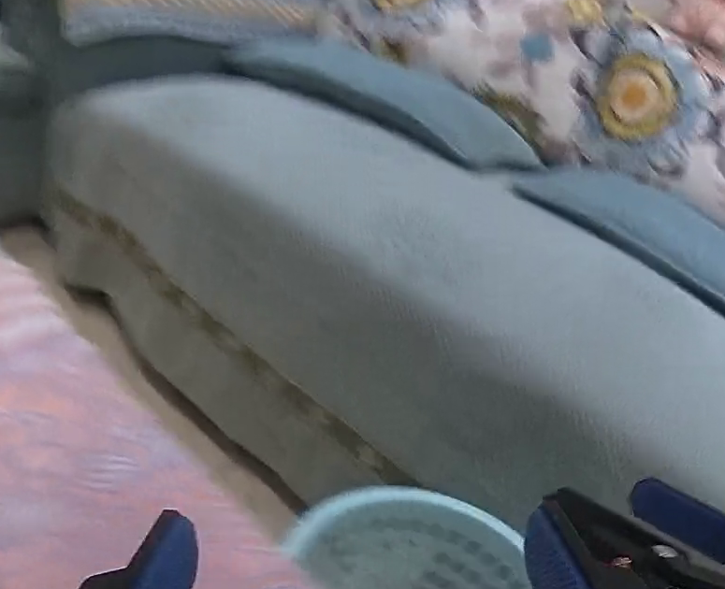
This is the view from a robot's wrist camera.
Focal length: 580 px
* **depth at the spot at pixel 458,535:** 52.5 centimeters
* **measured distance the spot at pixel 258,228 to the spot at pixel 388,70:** 52.7 centimeters
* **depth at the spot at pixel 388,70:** 102.9 centimeters
